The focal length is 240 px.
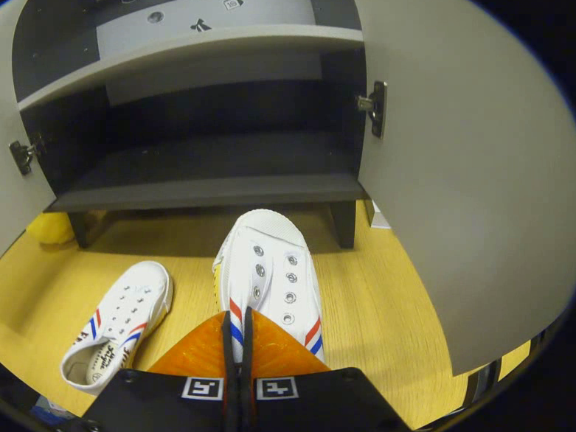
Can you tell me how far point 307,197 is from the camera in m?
0.260

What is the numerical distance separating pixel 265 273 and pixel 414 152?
150 millimetres

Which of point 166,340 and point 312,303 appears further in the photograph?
point 166,340

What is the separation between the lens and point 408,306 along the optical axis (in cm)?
26.7

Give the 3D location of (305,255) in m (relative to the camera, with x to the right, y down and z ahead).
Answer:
(0.014, 0.034, 0.181)

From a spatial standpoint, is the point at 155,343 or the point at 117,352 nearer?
the point at 117,352

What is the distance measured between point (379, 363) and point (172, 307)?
0.263 meters

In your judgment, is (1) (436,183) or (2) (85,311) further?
(2) (85,311)

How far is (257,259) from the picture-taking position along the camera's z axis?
157 millimetres

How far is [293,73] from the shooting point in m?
0.395

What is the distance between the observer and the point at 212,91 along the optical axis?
0.401 m

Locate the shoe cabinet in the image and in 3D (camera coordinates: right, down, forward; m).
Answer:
(206, 190), at (-0.093, -0.034, 0.259)

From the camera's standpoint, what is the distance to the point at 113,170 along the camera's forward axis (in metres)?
0.306

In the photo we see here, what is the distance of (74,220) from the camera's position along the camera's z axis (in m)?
0.274

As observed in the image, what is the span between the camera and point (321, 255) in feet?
1.130

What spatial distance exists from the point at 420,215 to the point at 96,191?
15.17 inches

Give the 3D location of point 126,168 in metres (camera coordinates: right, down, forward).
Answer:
(-0.259, -0.091, 0.312)

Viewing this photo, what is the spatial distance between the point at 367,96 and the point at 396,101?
0.176 feet
